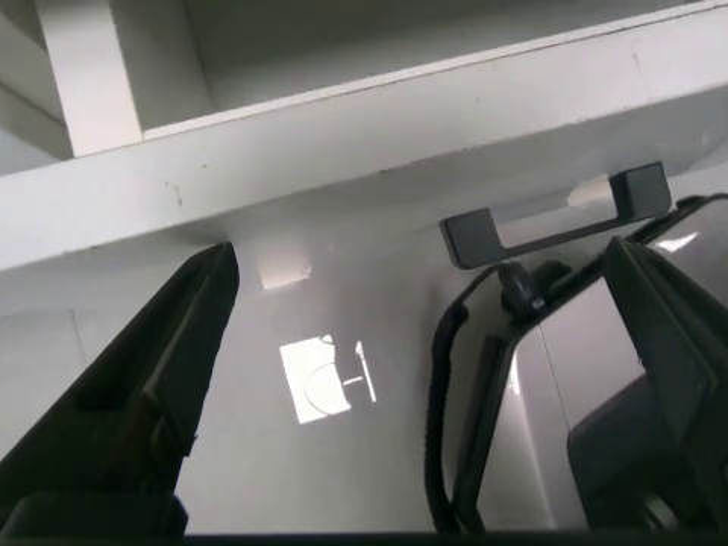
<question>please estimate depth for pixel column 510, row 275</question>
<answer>Roughly 450 mm.</answer>
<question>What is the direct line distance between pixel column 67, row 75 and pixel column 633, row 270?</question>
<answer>Roughly 161 mm.</answer>
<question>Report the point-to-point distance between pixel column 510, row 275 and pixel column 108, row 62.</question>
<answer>Roughly 374 mm.</answer>
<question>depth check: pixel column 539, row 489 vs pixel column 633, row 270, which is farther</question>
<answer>Pixel column 539, row 489.</answer>
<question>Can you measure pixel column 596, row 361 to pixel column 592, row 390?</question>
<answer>Roughly 25 mm.</answer>
